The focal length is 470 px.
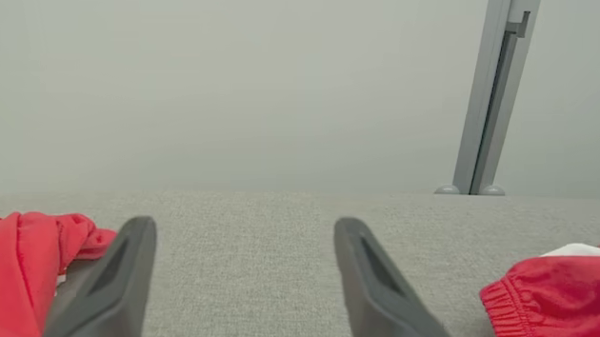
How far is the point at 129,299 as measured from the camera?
0.08 m

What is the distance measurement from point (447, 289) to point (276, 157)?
18.45 inches

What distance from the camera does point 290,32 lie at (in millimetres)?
673

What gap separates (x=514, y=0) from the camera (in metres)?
0.67

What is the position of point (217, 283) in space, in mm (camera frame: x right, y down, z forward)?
(-56, 78, 309)

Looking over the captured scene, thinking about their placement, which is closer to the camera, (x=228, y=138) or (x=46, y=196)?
(x=46, y=196)

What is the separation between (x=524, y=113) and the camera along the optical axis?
0.72 m

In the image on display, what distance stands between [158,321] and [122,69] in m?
0.52

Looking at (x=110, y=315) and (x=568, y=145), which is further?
(x=568, y=145)

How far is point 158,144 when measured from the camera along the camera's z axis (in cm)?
74.1

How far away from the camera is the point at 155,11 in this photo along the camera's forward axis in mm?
661

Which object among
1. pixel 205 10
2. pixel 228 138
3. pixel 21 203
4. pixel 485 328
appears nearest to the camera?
pixel 485 328

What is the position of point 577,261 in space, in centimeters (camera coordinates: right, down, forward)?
(14.2, 4.8, 24.6)

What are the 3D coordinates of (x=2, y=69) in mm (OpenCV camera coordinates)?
(-464, -155, 693)

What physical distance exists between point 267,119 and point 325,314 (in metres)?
0.47

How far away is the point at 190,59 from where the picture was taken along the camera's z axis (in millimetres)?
687

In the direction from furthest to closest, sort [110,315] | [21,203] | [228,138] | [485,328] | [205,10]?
[228,138]
[205,10]
[21,203]
[485,328]
[110,315]

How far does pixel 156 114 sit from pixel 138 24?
0.14m

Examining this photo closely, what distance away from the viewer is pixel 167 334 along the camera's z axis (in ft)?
0.86

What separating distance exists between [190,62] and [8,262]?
0.49 m

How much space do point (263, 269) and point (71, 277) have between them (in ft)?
0.44

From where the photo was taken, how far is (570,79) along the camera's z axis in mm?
701

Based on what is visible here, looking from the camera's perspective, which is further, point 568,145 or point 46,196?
point 568,145
